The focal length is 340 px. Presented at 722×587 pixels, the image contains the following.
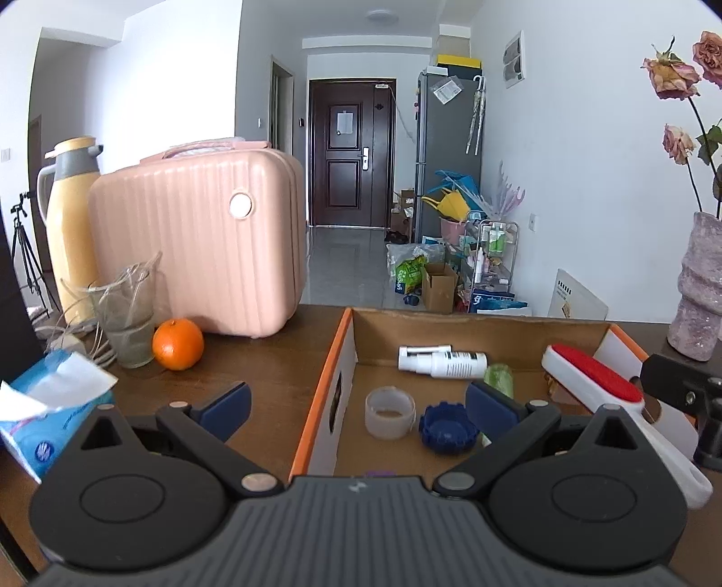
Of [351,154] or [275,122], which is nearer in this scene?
[275,122]

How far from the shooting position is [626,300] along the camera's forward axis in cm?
84.0

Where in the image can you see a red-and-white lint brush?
(594, 384)

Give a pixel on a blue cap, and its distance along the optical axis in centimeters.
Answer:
[447,428], 26.9 centimeters

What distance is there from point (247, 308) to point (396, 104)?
14.571ft

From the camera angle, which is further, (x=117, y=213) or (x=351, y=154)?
(x=351, y=154)

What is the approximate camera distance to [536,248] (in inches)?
62.91

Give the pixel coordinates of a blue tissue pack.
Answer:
[50, 407]

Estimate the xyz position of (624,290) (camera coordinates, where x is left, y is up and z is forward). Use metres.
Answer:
(-0.870, 0.036, 0.853)

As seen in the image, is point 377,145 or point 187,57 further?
point 377,145

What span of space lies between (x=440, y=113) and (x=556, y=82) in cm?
146.6

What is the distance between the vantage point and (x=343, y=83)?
12.717ft

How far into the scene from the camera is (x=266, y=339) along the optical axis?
429mm

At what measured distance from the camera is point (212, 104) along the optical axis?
2.153 m

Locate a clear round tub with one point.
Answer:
(389, 413)

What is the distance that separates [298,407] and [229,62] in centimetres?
276.3

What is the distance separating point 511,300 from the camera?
71.91 inches

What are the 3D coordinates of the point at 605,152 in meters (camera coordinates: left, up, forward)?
(-0.903, 0.545, 0.902)

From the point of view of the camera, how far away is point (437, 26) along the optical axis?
2.680 m

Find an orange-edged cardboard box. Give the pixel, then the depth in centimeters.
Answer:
[344, 334], 31.1 centimeters

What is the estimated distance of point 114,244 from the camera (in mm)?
364

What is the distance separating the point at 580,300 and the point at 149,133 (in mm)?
3253

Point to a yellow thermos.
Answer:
(72, 217)
